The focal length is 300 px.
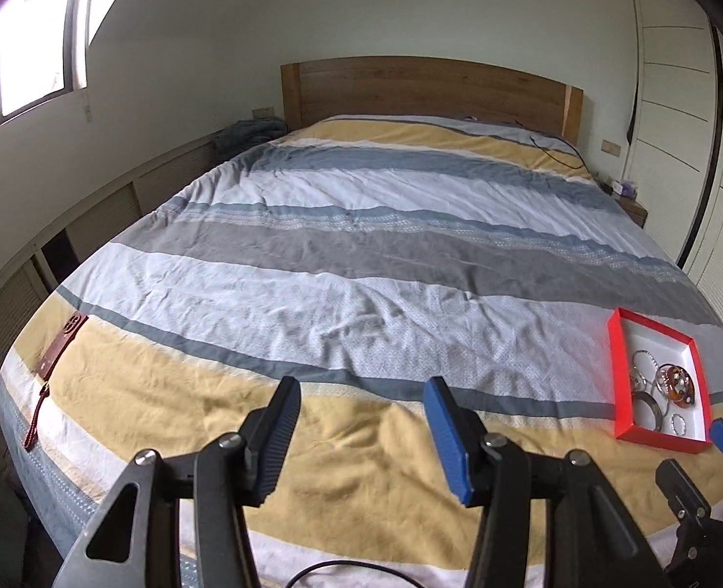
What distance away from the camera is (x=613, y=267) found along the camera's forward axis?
473 millimetres

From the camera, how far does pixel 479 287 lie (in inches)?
17.19

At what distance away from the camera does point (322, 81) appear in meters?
1.49

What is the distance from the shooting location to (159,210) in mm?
704

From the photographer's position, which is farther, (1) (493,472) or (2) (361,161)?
(2) (361,161)

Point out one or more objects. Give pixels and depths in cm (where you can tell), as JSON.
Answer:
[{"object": "striped quilt", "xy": [348, 249], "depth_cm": 52.4}, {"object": "tassel", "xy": [63, 344]}, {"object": "amber bangle", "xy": [676, 386]}, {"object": "nightstand", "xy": [630, 205]}, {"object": "black cable", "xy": [578, 154]}, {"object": "wooden headboard", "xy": [426, 91], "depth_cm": 140.8}]

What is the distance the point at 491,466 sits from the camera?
0.07 m

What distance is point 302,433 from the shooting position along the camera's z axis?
267mm

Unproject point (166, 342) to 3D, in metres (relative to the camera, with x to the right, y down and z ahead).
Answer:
(-0.274, 0.065, 0.352)

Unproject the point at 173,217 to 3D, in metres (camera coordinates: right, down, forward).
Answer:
(-0.521, -0.216, 0.693)

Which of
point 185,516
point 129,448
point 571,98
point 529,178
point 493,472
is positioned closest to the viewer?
point 493,472

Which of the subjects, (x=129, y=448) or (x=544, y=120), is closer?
(x=129, y=448)

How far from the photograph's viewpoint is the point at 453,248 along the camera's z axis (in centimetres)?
51.3

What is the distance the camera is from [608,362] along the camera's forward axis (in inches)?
12.05

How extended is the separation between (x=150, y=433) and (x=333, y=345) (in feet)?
0.82

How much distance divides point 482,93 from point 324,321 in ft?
5.58

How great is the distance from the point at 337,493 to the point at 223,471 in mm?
204

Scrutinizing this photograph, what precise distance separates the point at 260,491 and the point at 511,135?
1.66 metres
